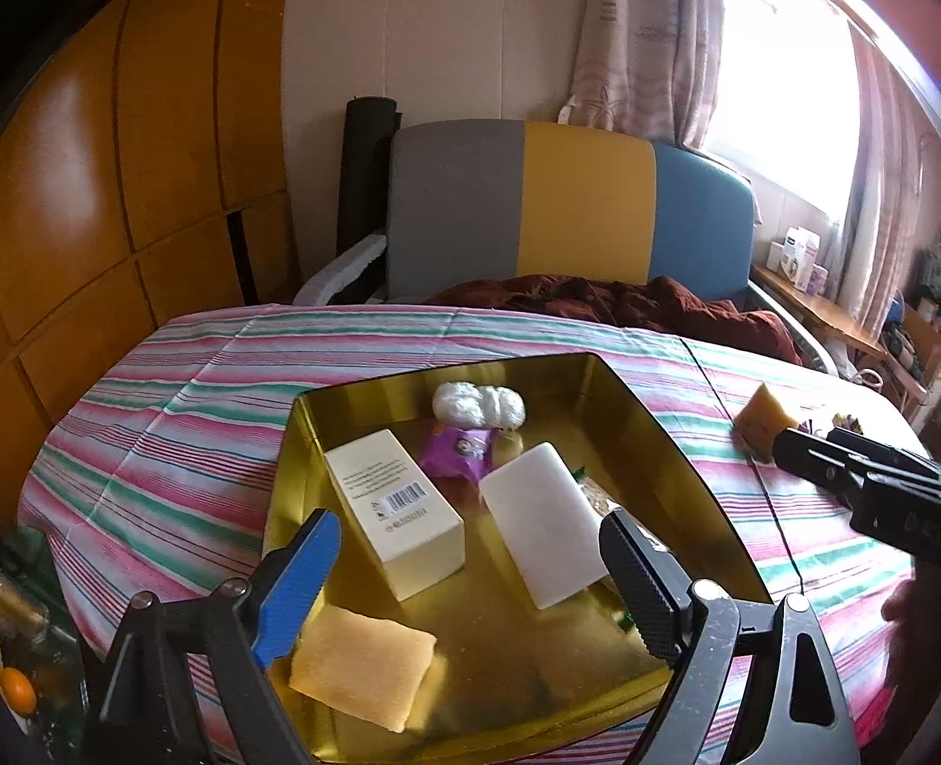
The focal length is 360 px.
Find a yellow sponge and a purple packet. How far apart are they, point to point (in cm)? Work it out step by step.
Yellow sponge: at (763, 418), depth ~ 28.4 cm
Purple packet: at (456, 452), depth ~ 26.1 cm
Gap in the image plane ~ 31.7 cm
Depth gap = 28.4 - 26.1 = 2.3 cm
Total distance = sqrt(gap in the image plane**2 + depth gap**2) = sqrt(31.7**2 + 2.3**2) = 31.8 cm
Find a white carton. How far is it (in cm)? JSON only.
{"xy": [410, 524], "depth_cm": 18.4}
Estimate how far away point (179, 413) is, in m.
0.330
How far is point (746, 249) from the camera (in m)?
0.782
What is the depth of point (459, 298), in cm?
71.6
